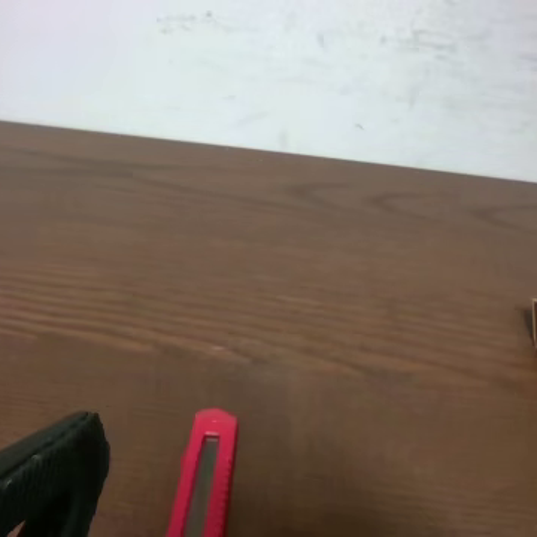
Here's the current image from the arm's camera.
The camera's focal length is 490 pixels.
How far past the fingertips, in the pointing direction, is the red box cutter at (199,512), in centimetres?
Projected onto the approach axis, the distance from the fingertips to the red box cutter at (199,512) comes to 8.3 centimetres.
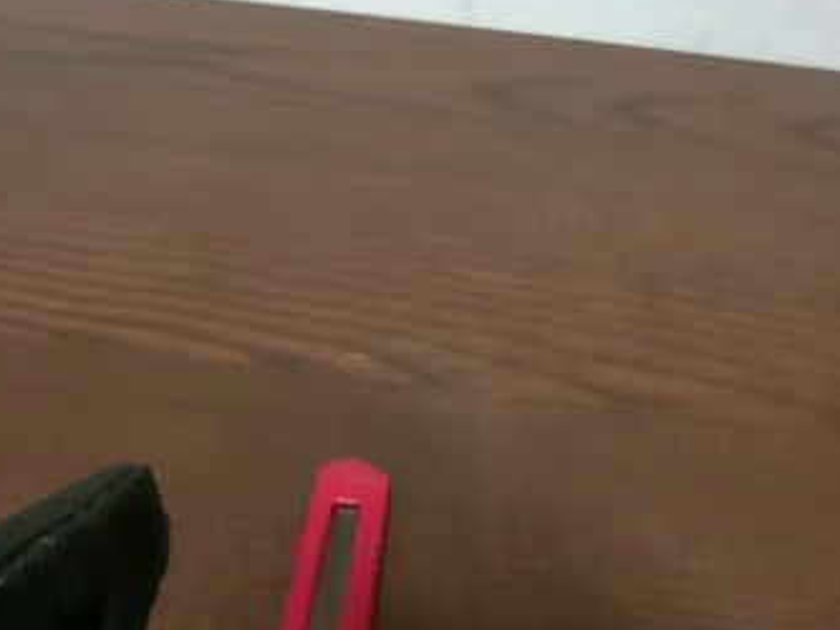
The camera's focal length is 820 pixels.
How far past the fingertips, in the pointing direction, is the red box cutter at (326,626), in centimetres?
Projected onto the approach axis, the distance from the fingertips to the red box cutter at (326,626) comes to 8.6 centimetres.
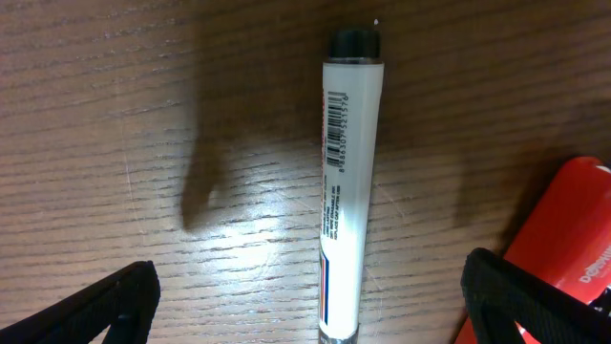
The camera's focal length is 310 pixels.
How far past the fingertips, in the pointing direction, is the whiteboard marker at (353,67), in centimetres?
Projected onto the approach axis, the distance from the fingertips to the whiteboard marker at (353,67) comes to 0.9 centimetres.
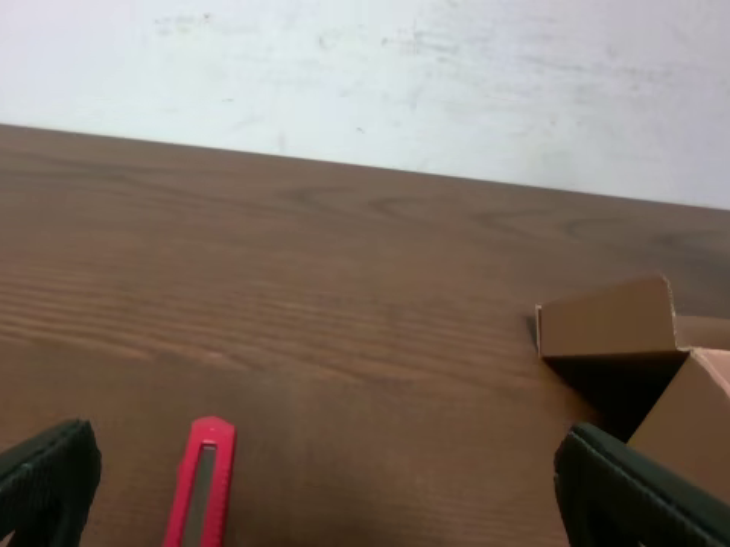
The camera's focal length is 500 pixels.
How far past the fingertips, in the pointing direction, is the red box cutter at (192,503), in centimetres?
Projected onto the approach axis, the distance from the fingertips to the red box cutter at (192,503) comes to 9.2 centimetres.
